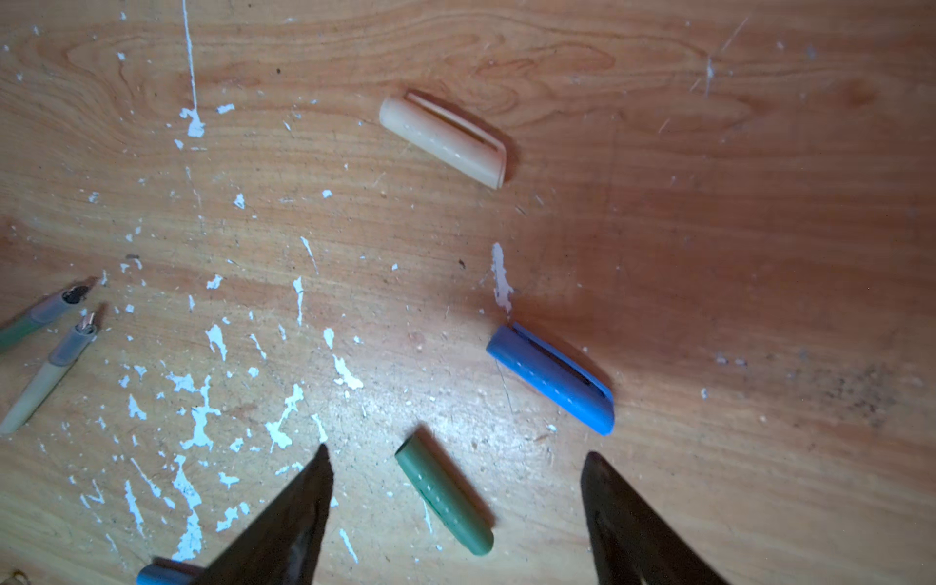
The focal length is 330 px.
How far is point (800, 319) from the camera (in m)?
0.122
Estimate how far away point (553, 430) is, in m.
0.146
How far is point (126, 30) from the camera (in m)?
0.174
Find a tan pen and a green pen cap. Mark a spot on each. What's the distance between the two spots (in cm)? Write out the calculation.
Tan pen: at (79, 336), depth ≈ 19.2 cm
Green pen cap: at (430, 480), depth ≈ 14.9 cm
Difference across the image ≈ 21.7 cm
Depth difference = 19.2 − 14.9 = 4.3 cm
Total distance = √(difference across the image² + depth difference²) = √(21.7² + 4.3²) = 22.1 cm
